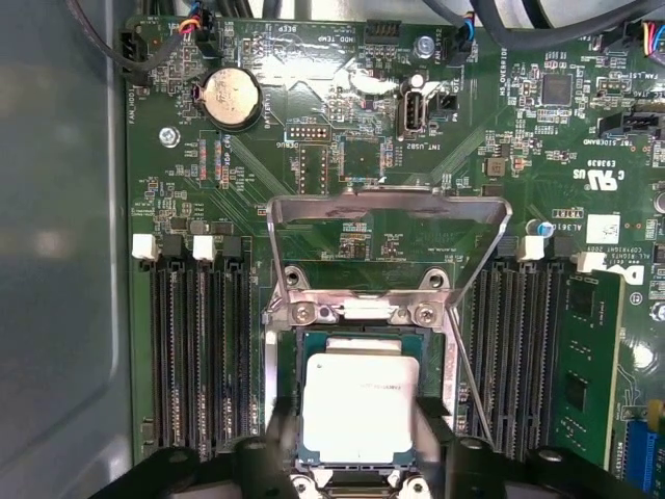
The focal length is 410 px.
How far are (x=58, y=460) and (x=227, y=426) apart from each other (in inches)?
2.28

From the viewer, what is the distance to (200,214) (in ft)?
0.516

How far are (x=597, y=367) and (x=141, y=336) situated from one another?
16.5 cm

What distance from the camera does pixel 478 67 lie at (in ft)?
0.510

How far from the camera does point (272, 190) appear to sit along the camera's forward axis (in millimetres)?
157

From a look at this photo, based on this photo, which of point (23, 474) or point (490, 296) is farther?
point (490, 296)

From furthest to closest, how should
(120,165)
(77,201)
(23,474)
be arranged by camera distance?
1. (120,165)
2. (77,201)
3. (23,474)

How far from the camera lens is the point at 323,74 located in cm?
15.4

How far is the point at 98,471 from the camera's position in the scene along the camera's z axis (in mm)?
145

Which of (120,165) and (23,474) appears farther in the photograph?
(120,165)

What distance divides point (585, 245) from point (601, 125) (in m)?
0.047

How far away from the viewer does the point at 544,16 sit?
6.14 inches

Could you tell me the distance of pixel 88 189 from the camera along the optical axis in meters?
0.135

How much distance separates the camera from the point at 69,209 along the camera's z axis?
4.89 inches

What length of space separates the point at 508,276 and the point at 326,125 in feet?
0.297

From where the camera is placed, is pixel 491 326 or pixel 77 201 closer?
pixel 77 201

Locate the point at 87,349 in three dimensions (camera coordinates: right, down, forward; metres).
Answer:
(-0.081, 0.031, 0.136)

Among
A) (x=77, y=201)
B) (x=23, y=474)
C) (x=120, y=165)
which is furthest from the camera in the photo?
(x=120, y=165)

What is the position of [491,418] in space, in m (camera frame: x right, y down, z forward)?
(0.065, 0.066, 0.166)

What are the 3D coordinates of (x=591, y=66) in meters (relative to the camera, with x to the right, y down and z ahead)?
(0.100, -0.073, 0.157)

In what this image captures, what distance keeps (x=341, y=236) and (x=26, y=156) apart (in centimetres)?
10.1

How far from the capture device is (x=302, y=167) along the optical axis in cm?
15.7
